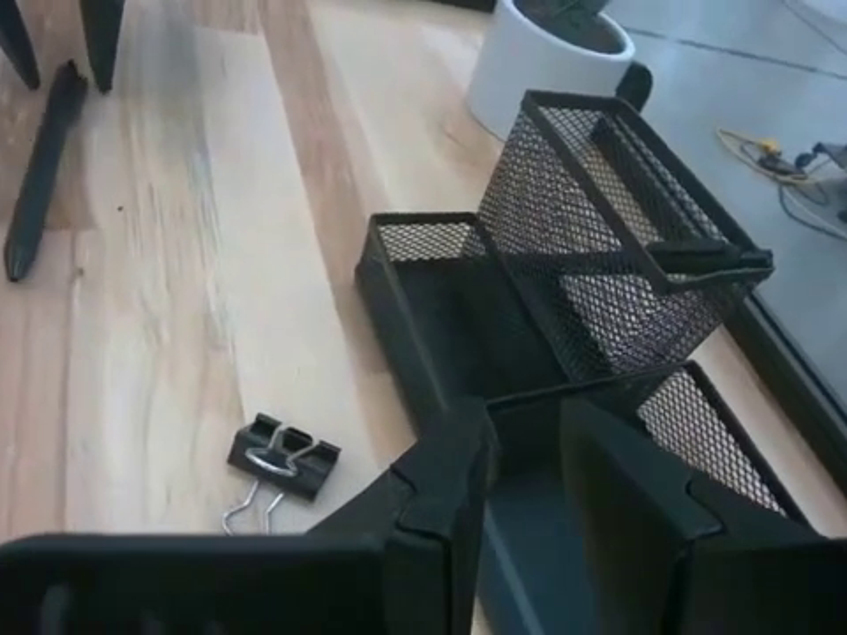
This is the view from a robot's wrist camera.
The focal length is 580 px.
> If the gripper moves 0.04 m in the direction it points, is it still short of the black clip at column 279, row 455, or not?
Yes.
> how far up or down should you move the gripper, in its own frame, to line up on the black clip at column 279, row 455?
0.054 m down.
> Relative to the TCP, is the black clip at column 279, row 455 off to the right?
No.
